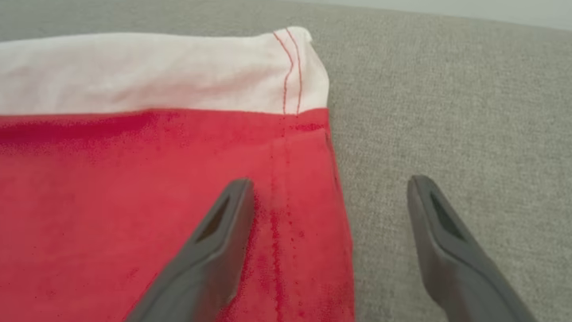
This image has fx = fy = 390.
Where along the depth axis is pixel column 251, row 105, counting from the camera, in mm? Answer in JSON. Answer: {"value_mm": 162}
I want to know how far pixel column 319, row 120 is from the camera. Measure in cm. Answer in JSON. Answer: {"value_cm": 15.5}
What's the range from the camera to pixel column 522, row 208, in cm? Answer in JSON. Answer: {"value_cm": 11.8}
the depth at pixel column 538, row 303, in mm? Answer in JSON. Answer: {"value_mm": 96}
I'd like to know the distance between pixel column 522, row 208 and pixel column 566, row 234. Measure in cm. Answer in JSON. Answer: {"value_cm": 1.5}
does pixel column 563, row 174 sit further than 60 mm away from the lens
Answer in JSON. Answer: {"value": true}
